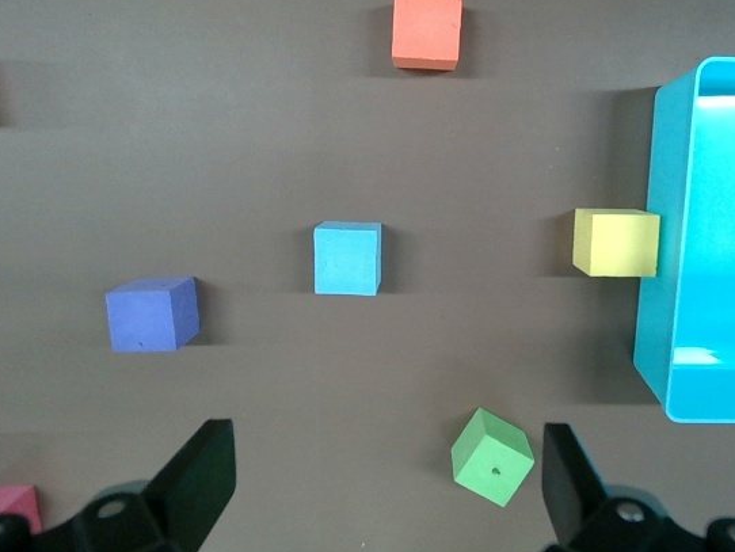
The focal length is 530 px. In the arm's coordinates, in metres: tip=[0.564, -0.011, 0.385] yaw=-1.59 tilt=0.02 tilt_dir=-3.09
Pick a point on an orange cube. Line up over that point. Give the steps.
Orange cube: pixel (426, 37)
Going straight down, the gripper lands at: (413, 251)
Error right in the picture ≈ 0.014 m
Error up in the picture ≈ 0.200 m
Picture right, in the arm's axes = (cos(yaw), sin(yaw)) = (cos(-1.59), sin(-1.59)) = (-0.019, -1.000)
Picture up, in the arm's axes = (-sin(yaw), cos(yaw)) = (1.000, -0.019)
Move = error right * picture right + error up * picture up = 0.014 * (-0.019, -1.000) + 0.200 * (1.000, -0.019) = (0.200, -0.018) m
New position = tip + move = (0.564, -0.011) + (0.200, -0.018) = (0.764, -0.029) m
Distance to move = sqrt(0.200^2 + (-0.018)^2) = 0.201 m
Already lined up (within 0.02 m)? 0.201 >= 0.02, so no
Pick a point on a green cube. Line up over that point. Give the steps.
Green cube: pixel (492, 455)
Going straight down, the gripper lands at: (413, 251)
Error right in the picture ≈ 0.079 m
Error up in the picture ≈ -0.203 m
Picture right, in the arm's axes = (cos(yaw), sin(yaw)) = (cos(-1.59), sin(-1.59)) = (-0.019, -1.000)
Picture up, in the arm's axes = (-sin(yaw), cos(yaw)) = (1.000, -0.019)
Move = error right * picture right + error up * picture up = 0.079 * (-0.019, -1.000) + (-0.203) * (1.000, -0.019) = (-0.205, -0.075) m
New position = tip + move = (0.564, -0.011) + (-0.205, -0.075) = (0.359, -0.086) m
Distance to move = sqrt((-0.205)^2 + (-0.075)^2) = 0.218 m
Already lined up (within 0.02 m)? 0.218 >= 0.02, so no
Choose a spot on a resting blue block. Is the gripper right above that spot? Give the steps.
Resting blue block: pixel (151, 312)
Going straight down, the gripper lands at: (413, 251)
Error right in the picture ≈ -0.251 m
Error up in the picture ≈ -0.049 m
Picture right, in the arm's axes = (cos(yaw), sin(yaw)) = (cos(-1.59), sin(-1.59)) = (-0.019, -1.000)
Picture up, in the arm's axes = (-sin(yaw), cos(yaw)) = (1.000, -0.019)
Move = error right * picture right + error up * picture up = -0.251 * (-0.019, -1.000) + (-0.049) * (1.000, -0.019) = (-0.044, 0.252) m
New position = tip + move = (0.564, -0.011) + (-0.044, 0.252) = (0.520, 0.241) m
Distance to move = sqrt((-0.044)^2 + 0.252^2) = 0.256 m
Lined up (within 0.02 m)? 0.256 >= 0.02, so no
